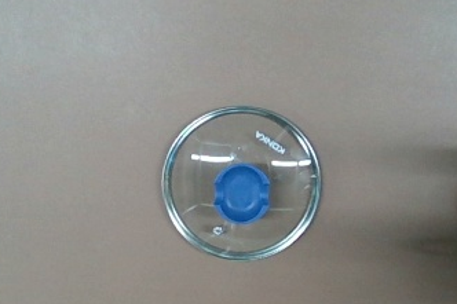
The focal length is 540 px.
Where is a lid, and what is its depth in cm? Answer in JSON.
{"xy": [241, 169], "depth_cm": 52.7}
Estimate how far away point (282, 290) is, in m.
0.618
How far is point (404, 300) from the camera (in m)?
0.617
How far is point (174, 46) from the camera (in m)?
0.559
